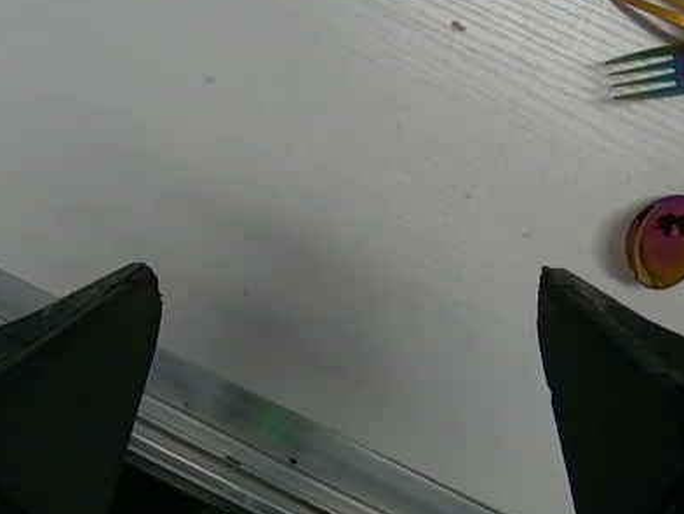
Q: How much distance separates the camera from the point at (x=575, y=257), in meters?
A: Maybe 0.327 meters.
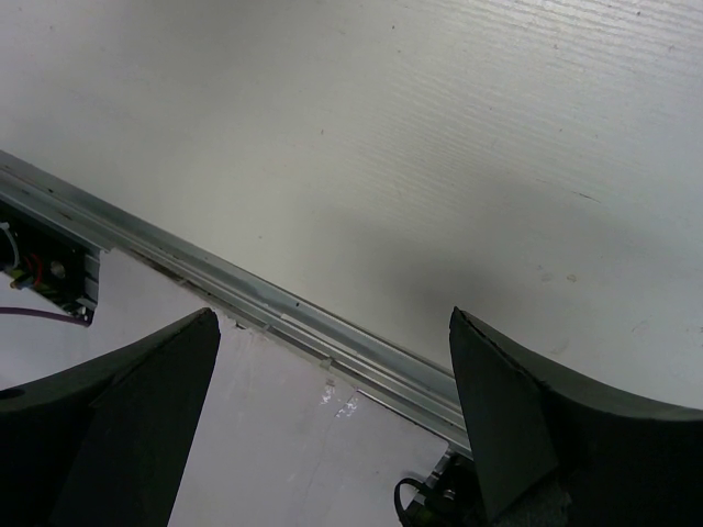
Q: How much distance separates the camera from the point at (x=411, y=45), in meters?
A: Maybe 0.255 meters.
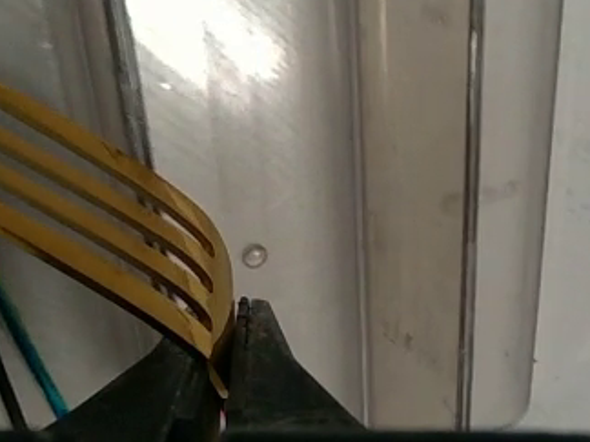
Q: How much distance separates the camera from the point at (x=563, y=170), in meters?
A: Maybe 0.270 meters.
